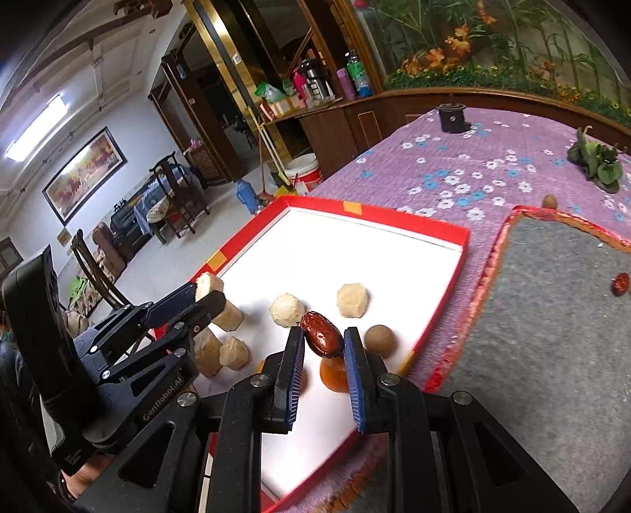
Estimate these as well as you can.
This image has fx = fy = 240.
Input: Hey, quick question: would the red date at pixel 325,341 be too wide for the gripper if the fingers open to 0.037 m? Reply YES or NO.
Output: NO
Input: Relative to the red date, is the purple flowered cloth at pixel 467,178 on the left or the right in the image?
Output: Right
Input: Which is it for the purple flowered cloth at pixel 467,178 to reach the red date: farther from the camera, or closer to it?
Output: Closer
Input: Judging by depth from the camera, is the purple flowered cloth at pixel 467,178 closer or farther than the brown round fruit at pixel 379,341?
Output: Farther
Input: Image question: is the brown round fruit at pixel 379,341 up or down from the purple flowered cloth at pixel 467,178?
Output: Down
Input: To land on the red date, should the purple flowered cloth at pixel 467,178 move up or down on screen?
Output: Down
